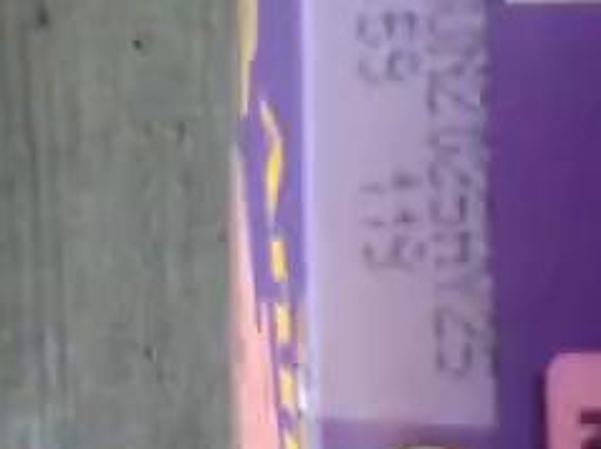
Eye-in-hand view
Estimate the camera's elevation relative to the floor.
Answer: It's 502mm up.
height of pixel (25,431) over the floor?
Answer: Its height is 0mm.
